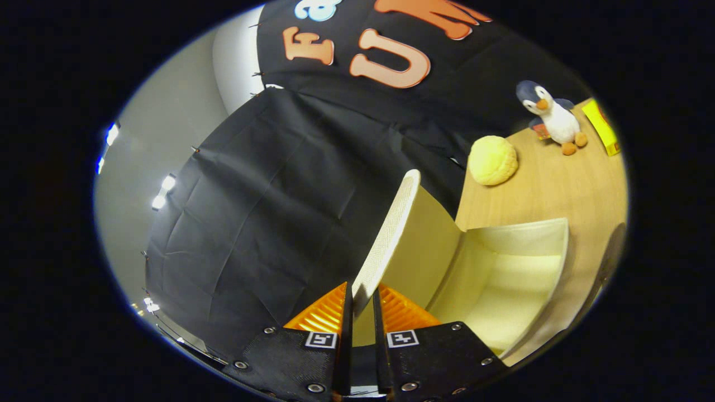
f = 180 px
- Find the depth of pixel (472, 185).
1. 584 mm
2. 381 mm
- 1
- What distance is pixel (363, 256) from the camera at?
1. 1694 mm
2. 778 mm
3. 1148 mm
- 2
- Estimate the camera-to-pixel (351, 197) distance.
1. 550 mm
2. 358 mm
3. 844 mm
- 3
